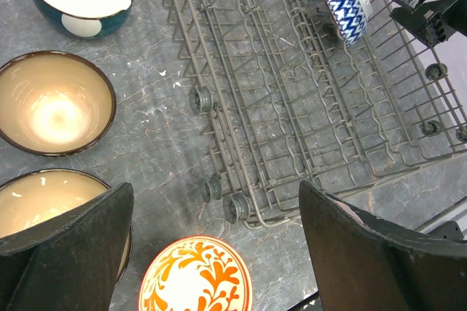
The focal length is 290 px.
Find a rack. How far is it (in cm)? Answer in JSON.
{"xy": [332, 115], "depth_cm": 49.1}
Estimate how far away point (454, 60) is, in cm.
62.0
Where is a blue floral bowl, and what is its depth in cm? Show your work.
Pixel: (88, 16)
Endpoints: (44, 15), (127, 15)
Apparent size = 127 - 44 = 83 px
Physical size ≈ 9.0 cm
Depth = focal length * physical size / apparent size = 290 * 9.0 / 83 = 31.4 cm
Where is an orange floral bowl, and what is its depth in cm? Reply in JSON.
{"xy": [197, 279], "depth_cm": 31.9}
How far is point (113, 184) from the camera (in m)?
0.330
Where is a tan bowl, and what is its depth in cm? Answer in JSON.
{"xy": [51, 102], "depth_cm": 31.7}
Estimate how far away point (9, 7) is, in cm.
34.4
